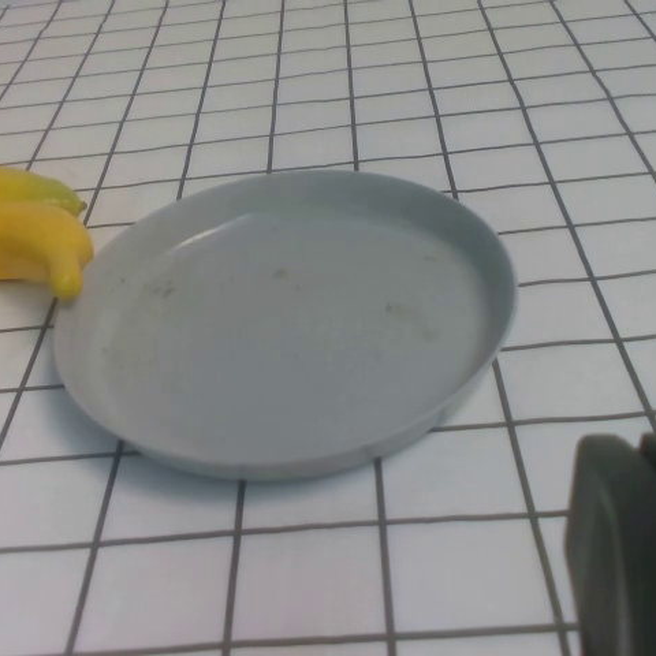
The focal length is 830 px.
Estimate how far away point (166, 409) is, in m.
0.327
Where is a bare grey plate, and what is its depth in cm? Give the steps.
Location: (283, 315)
Opposite edges: (55, 359), (516, 293)
Apparent size = sqrt((516 - 55)^2 + (359 - 293)^2) = 466 px
Actual size: about 18.6 cm
Depth = focal length * actual size / apparent size = 830 * 18.6 / 466 = 33.1 cm
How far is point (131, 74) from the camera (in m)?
0.592
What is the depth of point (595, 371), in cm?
31.7
